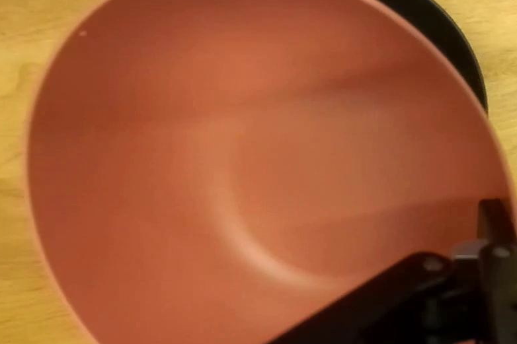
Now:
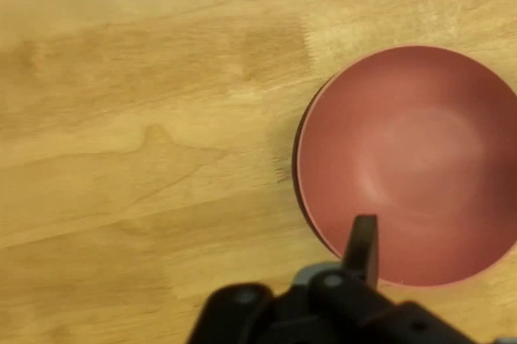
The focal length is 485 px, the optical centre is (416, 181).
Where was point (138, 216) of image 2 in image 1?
[16, 175]
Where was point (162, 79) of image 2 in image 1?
[36, 6]
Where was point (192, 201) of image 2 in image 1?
hidden
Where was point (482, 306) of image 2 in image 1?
hidden
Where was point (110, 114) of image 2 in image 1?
out of view
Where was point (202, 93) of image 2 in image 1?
hidden
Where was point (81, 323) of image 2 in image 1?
out of view
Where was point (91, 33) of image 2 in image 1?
out of view
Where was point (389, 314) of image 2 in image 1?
on the gripper
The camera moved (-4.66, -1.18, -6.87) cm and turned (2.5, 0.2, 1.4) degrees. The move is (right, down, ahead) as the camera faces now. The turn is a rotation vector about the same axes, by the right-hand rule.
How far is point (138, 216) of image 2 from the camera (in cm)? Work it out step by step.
In image 1: (16, 175)
Lens distortion: small
With the camera's turn undone = (16, 175) rotated by (-2.5, -0.2, -1.4) degrees = (13, 206)
Parallax in x = 13 - 138 = -125 px
Pixels from centre = 13 - 416 = -403 px
Depth = (focal length · move right - pixels from centre · move ahead) / parallax = (485 · (-4.66) - (-403) · (-6.87)) / (-125) = (-2260.1 - 2768.61) / (-125) = -5028.71 / (-125) = 40.2 cm
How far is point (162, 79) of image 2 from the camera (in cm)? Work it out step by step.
In image 1: (36, 6)
Lens distortion: small
With the camera's turn undone = (36, 6) rotated by (-2.5, -0.2, -1.4) degrees = (35, 38)
Parallax in x = 35 - 162 = -127 px
Pixels from centre = 35 - 416 = -381 px
Depth = (focal length · move right - pixels from centre · move ahead) / parallax = (485 · (-4.66) - (-381) · (-6.87)) / (-127) = (-2260.1 - 2617.47) / (-127) = -4877.57 / (-127) = 38.4 cm
